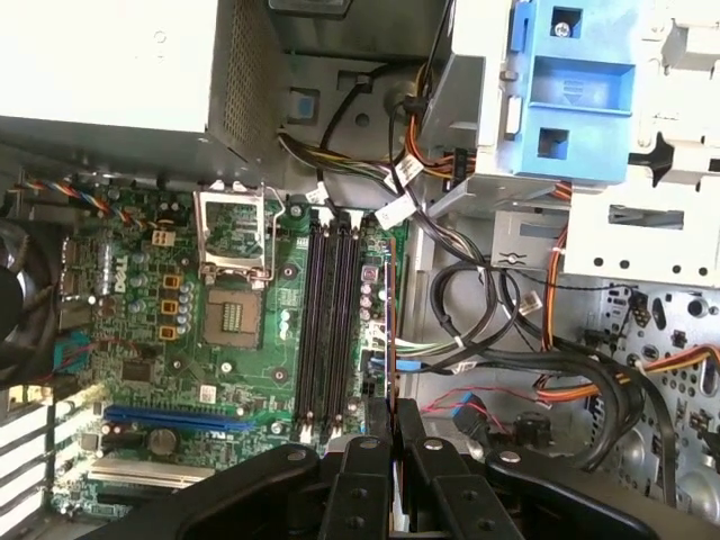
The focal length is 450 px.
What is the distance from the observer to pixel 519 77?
165 mm

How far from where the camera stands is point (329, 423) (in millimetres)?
315

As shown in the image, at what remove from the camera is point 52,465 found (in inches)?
12.89

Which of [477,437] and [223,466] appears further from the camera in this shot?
[223,466]

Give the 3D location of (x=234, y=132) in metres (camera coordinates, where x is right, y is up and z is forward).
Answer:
(-0.059, 0.067, 0.207)

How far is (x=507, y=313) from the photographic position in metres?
0.308

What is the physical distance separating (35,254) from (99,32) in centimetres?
14.3

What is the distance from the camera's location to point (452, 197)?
209 mm

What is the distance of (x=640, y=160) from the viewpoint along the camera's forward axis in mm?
170

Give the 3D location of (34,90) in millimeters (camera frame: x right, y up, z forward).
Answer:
(-129, 73, 173)

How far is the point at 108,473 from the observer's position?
31.2cm

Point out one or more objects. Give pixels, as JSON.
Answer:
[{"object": "ram", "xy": [390, 326]}]

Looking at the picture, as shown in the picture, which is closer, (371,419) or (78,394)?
(371,419)

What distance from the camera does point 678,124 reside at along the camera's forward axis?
0.168 metres

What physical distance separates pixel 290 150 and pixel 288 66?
0.198ft

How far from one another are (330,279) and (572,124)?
0.191 m

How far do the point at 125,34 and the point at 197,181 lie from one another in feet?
0.498

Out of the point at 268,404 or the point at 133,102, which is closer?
the point at 133,102
